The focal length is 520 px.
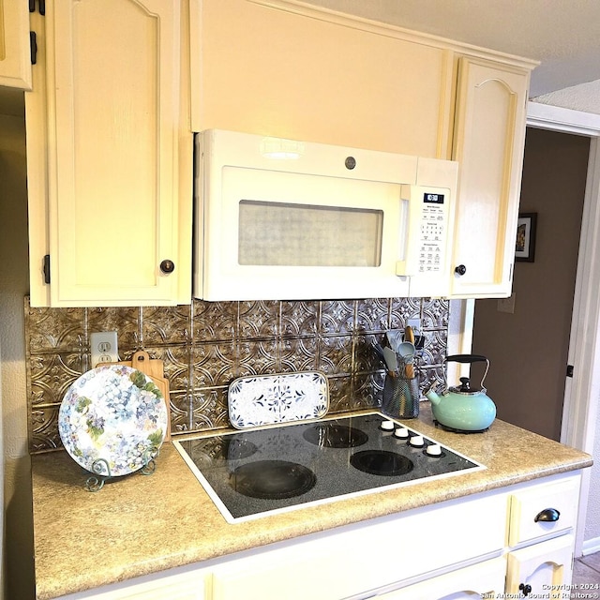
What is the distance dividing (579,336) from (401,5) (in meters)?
1.87

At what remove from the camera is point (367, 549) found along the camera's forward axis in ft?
4.14

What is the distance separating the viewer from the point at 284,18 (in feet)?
4.45

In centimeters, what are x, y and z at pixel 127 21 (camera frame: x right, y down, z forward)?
(-40, -65, 121)

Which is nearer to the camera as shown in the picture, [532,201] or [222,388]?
[222,388]

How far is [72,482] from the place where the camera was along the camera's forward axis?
4.29ft

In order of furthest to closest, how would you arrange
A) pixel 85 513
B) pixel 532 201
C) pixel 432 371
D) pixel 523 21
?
pixel 532 201 > pixel 432 371 > pixel 523 21 > pixel 85 513

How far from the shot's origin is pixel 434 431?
1.74 m

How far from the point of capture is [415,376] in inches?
76.6

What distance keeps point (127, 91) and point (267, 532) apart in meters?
1.05

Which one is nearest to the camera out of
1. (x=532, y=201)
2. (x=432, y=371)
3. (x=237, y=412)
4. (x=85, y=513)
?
(x=85, y=513)

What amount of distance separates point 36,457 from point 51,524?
395 millimetres

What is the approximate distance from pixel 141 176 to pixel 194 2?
439 mm

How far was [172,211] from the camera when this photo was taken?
1.30 m

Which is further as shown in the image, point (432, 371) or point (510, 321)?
point (510, 321)

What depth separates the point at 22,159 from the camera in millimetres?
1455

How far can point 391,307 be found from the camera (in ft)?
6.39

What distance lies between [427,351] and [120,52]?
145cm

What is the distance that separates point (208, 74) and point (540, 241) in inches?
94.3

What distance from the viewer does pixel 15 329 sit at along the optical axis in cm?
148

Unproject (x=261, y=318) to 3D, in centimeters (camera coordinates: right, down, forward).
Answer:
(-13, 6, 172)

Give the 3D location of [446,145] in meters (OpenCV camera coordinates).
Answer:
(0.45, -0.48, 1.61)

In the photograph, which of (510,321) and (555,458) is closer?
(555,458)
